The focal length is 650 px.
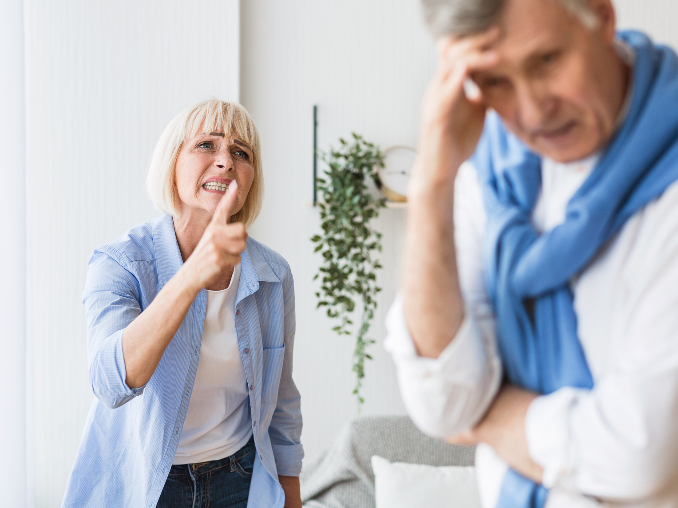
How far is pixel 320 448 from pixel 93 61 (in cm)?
205

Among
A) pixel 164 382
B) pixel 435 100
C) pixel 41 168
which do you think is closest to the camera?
pixel 435 100

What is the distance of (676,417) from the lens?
626 millimetres

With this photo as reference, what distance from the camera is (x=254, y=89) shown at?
3137 millimetres

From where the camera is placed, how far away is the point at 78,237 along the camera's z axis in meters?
2.83

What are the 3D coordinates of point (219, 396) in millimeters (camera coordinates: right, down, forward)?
(-289, 348, 1599)

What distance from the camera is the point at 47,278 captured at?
282 cm

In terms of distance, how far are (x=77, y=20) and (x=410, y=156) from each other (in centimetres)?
157

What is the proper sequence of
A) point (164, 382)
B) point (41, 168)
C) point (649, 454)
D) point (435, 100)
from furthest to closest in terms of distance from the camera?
point (41, 168), point (164, 382), point (435, 100), point (649, 454)

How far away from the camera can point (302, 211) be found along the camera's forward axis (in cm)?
316

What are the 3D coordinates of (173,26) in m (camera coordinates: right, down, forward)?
(-0.73, -1.01, 2.94)

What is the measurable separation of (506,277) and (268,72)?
8.46ft

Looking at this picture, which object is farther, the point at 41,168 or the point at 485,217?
the point at 41,168

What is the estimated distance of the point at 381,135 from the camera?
3.16 metres

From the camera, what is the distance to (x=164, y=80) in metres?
2.93

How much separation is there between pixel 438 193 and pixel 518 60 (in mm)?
168

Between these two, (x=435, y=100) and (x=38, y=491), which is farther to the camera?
(x=38, y=491)

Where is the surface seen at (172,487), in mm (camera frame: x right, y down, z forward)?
(-384, 543, 1532)

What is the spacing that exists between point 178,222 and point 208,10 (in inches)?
63.8

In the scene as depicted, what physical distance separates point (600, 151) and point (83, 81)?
257cm

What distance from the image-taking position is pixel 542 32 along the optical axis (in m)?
0.67

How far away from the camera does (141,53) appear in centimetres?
291
